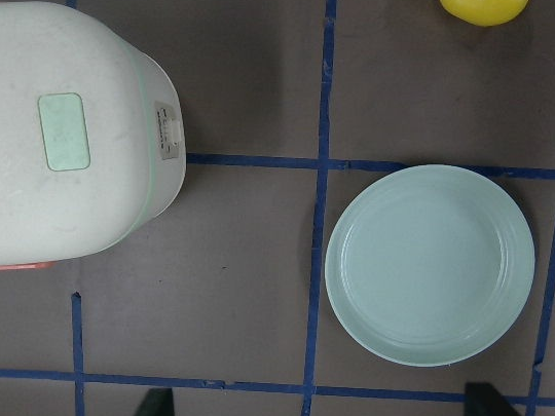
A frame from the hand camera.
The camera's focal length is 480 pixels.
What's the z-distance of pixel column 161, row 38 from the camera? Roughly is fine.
approximately 0.46 m
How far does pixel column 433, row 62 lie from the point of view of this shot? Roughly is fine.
approximately 0.45 m
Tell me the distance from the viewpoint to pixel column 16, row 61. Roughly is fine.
approximately 0.28 m
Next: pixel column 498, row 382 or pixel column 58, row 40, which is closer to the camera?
pixel column 58, row 40
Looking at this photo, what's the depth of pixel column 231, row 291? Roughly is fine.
approximately 0.49 m
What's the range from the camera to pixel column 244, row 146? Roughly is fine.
approximately 0.47 m
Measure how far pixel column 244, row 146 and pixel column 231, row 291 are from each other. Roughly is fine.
approximately 0.15 m
